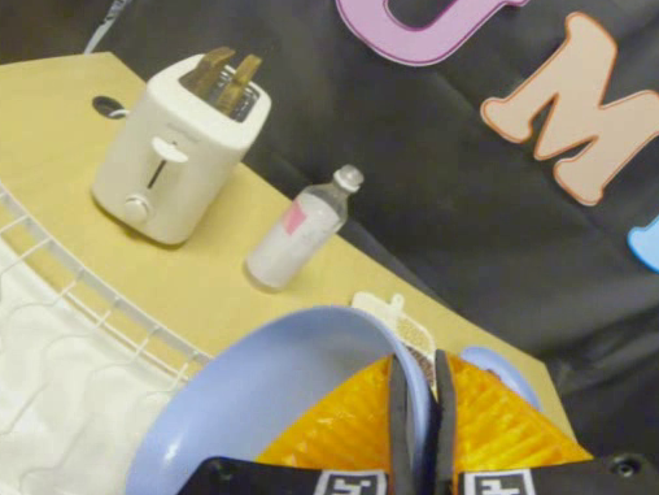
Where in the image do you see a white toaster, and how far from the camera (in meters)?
[177,153], 0.390 meters

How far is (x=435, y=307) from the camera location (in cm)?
75.3

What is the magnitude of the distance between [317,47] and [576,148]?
562 millimetres

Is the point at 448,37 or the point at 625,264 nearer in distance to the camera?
the point at 448,37

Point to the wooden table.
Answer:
(40, 121)

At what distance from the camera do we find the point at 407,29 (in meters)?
0.68

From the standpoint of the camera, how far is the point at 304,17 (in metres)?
0.70

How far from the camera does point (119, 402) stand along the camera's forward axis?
0.28 m

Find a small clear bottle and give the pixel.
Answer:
(300, 231)

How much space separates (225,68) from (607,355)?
1097mm

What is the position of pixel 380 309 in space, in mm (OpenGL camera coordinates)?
(72, -106, -618)

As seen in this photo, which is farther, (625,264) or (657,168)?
(625,264)

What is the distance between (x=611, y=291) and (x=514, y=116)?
514 mm

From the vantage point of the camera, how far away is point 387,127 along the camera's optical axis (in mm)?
773

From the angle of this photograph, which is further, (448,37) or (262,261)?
(448,37)

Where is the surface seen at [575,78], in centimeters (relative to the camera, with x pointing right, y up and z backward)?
(45.8, 36.3, -64.8)

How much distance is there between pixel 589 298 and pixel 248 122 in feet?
2.70

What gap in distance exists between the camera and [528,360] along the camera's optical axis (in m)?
0.81

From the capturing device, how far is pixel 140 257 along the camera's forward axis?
1.458 ft

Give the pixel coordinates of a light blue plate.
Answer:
(235, 420)

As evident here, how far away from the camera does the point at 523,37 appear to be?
636mm
